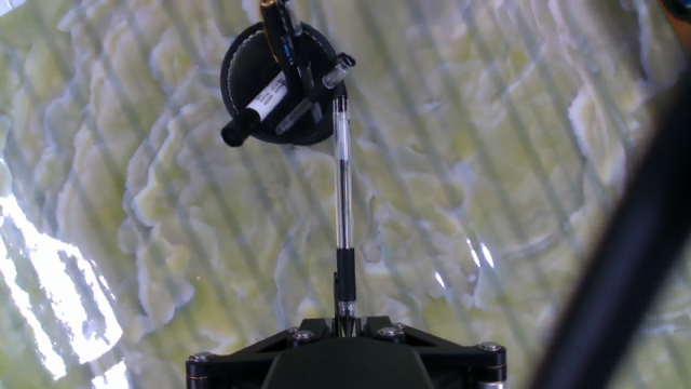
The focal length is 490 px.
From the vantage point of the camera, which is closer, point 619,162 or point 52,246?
point 619,162

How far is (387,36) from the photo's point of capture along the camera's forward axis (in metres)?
0.446

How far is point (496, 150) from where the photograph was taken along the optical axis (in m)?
0.447

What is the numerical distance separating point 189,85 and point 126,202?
0.418 ft

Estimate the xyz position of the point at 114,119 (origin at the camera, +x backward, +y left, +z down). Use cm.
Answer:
(-46.7, 22.4, -7.8)

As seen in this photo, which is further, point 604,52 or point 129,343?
point 129,343

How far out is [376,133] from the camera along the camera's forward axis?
452 millimetres

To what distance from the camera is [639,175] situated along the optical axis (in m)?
0.441

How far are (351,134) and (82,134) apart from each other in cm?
25.8

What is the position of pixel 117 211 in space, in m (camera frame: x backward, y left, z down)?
(-0.473, 0.225, 0.010)

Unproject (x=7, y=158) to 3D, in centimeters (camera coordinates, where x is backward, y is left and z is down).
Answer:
(-47.6, 33.5, -4.2)

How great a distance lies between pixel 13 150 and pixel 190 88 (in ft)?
0.615

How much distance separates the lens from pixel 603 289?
0.449 m

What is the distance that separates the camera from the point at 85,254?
0.478 meters

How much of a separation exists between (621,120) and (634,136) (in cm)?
1.9

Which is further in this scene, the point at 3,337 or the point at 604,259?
the point at 3,337

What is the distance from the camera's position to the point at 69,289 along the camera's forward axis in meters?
0.481

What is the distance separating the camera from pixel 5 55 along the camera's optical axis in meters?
0.470

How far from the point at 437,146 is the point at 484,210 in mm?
73

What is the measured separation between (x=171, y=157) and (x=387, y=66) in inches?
8.69

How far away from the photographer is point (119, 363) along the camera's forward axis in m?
0.484
